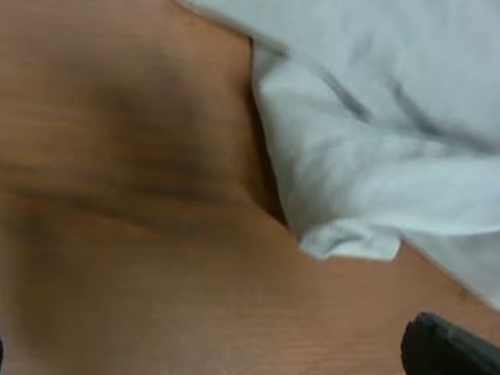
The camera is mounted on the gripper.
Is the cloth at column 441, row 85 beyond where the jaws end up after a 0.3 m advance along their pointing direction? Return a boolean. false
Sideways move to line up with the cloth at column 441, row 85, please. right by 0.163 m
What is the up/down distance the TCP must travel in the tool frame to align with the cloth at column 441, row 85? up by 0.005 m
